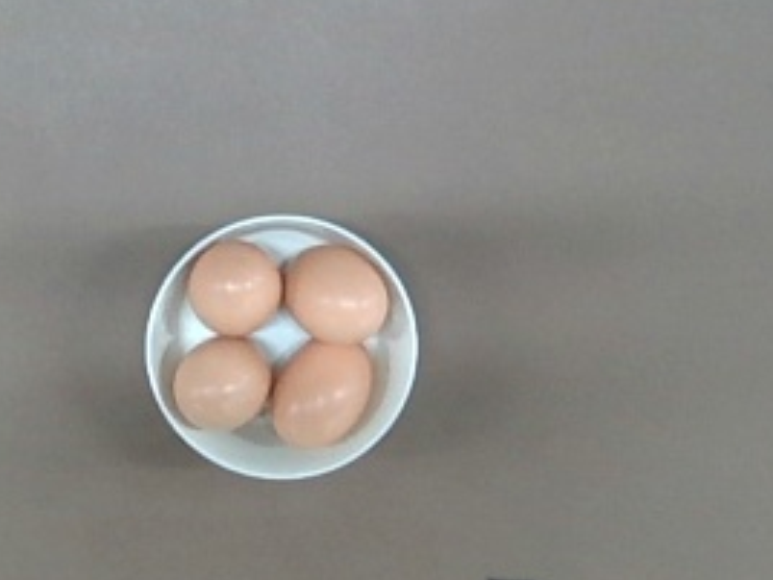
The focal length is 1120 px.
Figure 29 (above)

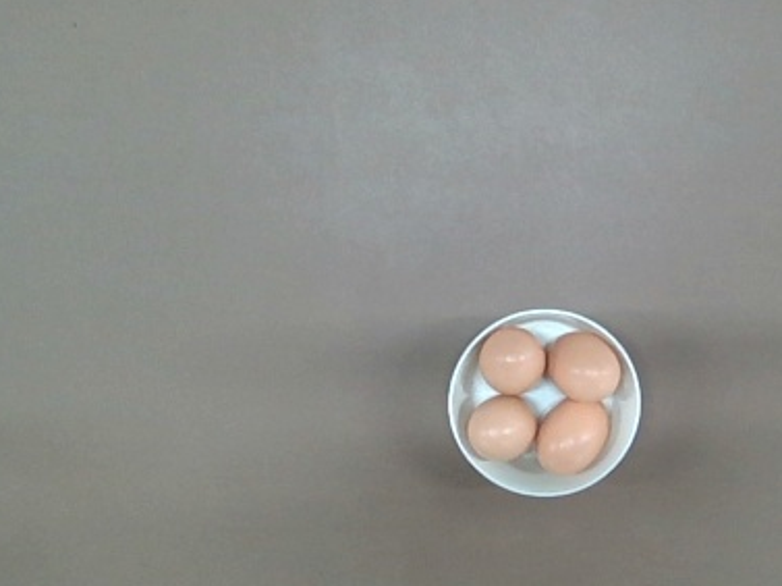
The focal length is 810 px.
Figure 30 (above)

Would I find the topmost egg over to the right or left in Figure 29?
Left.
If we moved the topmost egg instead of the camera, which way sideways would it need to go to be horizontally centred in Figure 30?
Left.
